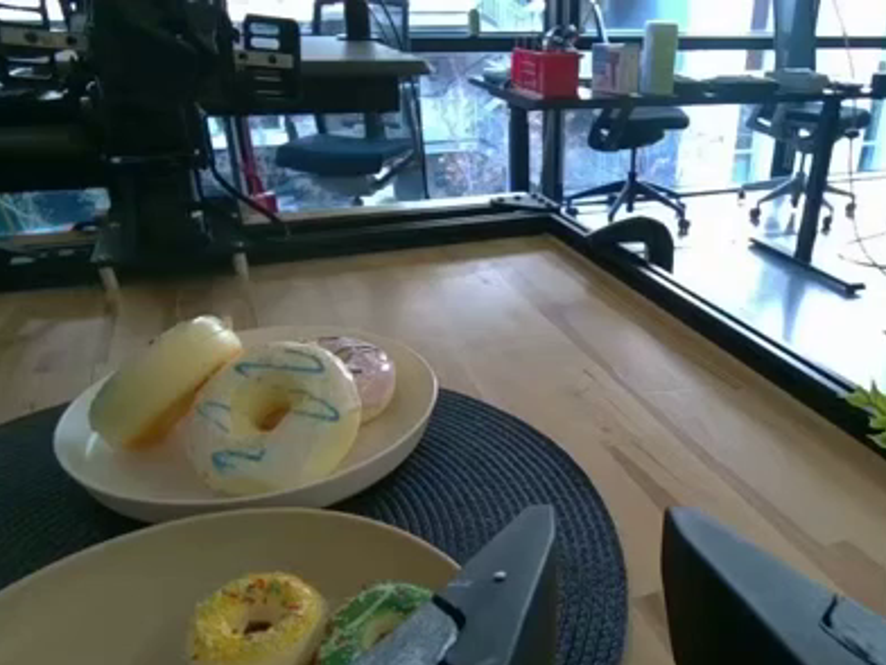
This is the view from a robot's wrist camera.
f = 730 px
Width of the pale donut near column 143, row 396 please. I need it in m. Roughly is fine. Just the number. 0.03
